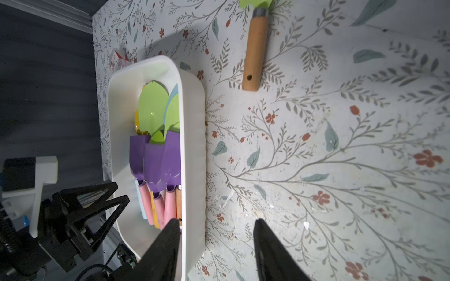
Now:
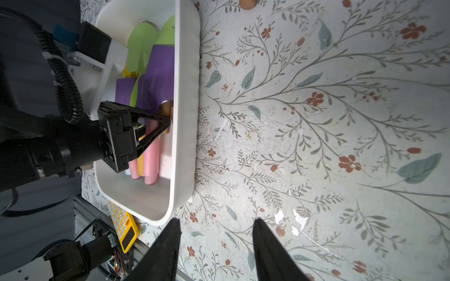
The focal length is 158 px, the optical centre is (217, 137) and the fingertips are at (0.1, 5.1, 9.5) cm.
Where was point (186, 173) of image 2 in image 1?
[197, 240]
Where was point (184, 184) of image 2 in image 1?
[195, 250]
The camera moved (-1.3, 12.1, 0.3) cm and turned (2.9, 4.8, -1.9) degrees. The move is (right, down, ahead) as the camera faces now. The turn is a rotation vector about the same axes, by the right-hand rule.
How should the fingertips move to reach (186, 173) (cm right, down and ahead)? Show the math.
Same point in image 1: (197, 240)
Lens distortion: small
With the camera's turn undone = (197, 240) rotated by (-2.9, -4.8, 1.9) degrees = (179, 253)
Disparity in y = 253 − 173 = 80 px
Pixels from centre = 253 − 137 = 116 px
Depth = (focal length × move down − pixels from centre × move ahead) ÷ disparity = (158 × 12.1 − 116 × 0.3) ÷ 80 = (1911.8 − 34.8) ÷ 80 = 1877 ÷ 80 = 23.5 cm
Right of the camera ≈ -4.6 cm
Down from the camera ≈ 5.0 cm
Offset = (right, down, depth) − fingertips = (-4.6, 5.0, 23.5) − (0.1, 5.1, 9.5) = (-4.7, -0.1, 14.0) cm
Is that point where the fingertips would close? no
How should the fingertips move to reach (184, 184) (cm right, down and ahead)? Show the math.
Same point in image 1: (195, 250)
Lens distortion: small
With the camera's turn undone = (195, 250) rotated by (-2.9, -4.8, 1.9) degrees = (176, 264)
Disparity in y = 264 − 184 = 80 px
Pixels from centre = 264 − 137 = 127 px
Depth = (focal length × move down − pixels from centre × move ahead) ÷ disparity = (158 × 12.1 − 127 × 0.3) ÷ 80 = (1911.8 − 38.1) ÷ 80 = 1873.7 ÷ 80 = 23.4 cm
Right of the camera ≈ -4.9 cm
Down from the camera ≈ 6.5 cm
Offset = (right, down, depth) − fingertips = (-4.9, 6.5, 23.4) − (0.1, 5.1, 9.5) = (-5.0, 1.4, 13.9) cm
Is that point where the fingertips would close? no
